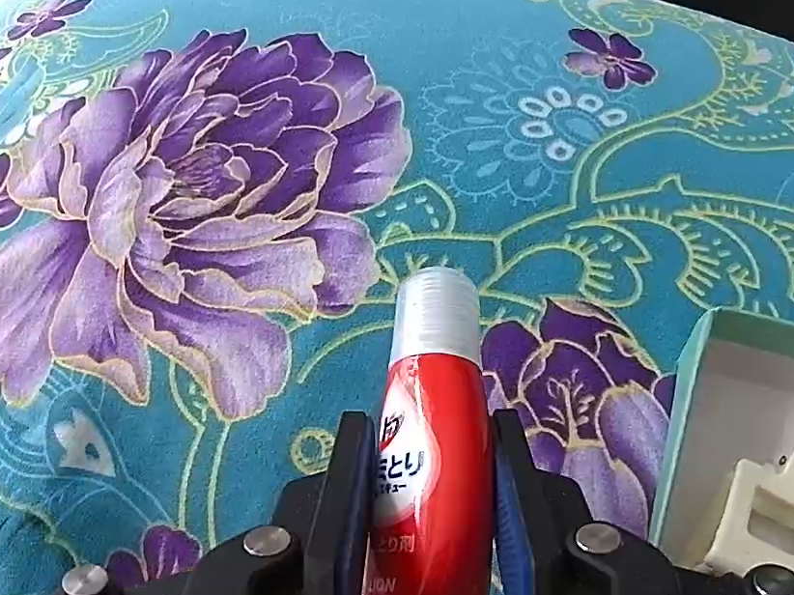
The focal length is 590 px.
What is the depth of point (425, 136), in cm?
23.2
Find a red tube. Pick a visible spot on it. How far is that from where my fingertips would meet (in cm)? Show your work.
Where the fingertips would meet: at (427, 440), depth ≈ 12.9 cm
Red tube: at (433, 499), depth ≈ 9.7 cm
Forward = object depth - fingertip depth = 9.7 - 12.9 = -3.2 cm
Right of the fingertips ≈ 0.1 cm
Down from the fingertips ≈ 0.2 cm
Total distance = sqrt(forward^2 + right^2 + down^2) = sqrt((-3.2)^2 + 0.1^2 + 0.2^2) = 3.2 cm
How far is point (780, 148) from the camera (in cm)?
22.2
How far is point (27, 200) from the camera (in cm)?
22.3
